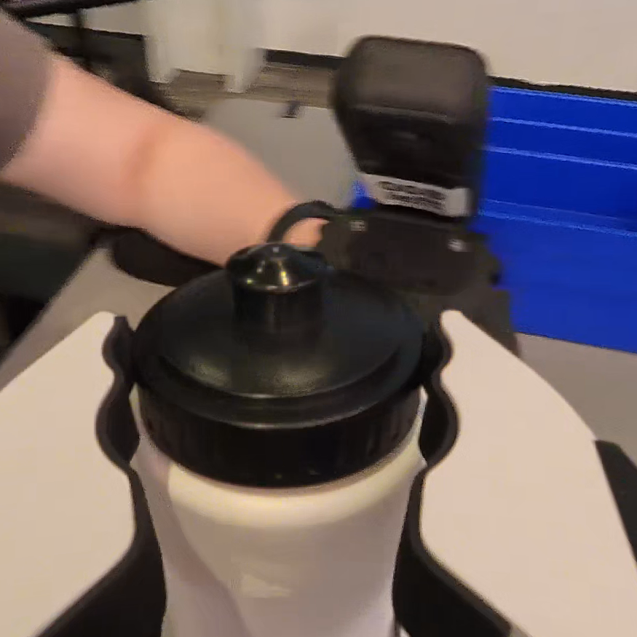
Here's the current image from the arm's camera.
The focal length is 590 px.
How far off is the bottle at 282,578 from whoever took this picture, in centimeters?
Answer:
It's about 12.5 cm away.
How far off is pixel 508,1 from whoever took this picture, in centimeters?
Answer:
It's about 259.5 cm away.
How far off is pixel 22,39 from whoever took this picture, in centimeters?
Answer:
It's about 39.4 cm away.
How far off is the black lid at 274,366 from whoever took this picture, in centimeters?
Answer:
It's about 11.3 cm away.
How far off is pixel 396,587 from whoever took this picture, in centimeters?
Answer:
It's about 7.6 cm away.
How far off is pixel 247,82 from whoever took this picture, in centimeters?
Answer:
It's about 272.8 cm away.
